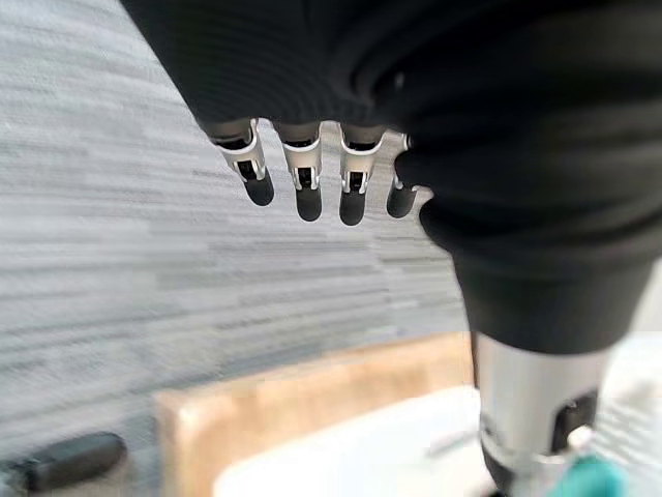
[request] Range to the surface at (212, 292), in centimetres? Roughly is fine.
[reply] 59 cm
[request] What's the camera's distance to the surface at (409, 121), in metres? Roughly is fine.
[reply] 0.06 m
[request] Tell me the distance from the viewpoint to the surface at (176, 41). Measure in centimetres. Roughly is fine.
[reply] 7 cm
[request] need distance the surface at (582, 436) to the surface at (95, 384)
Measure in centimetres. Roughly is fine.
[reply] 60 cm
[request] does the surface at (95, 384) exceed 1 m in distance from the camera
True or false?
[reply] False
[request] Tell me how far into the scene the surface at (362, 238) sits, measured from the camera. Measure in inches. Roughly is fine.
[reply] 32 in
